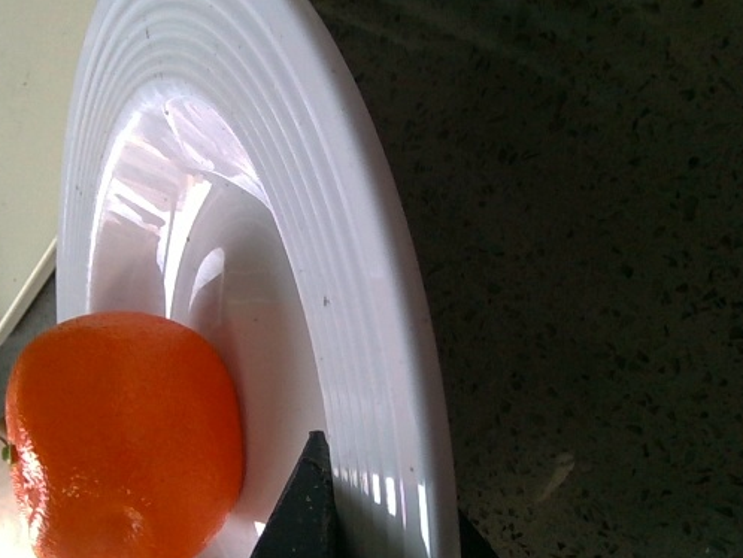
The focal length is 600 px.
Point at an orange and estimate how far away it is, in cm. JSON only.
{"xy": [124, 434], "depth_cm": 13.5}
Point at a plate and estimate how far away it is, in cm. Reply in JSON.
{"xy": [230, 208], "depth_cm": 15.1}
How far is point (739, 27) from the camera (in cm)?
9.6
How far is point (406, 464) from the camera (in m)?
0.064
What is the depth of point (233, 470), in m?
0.153
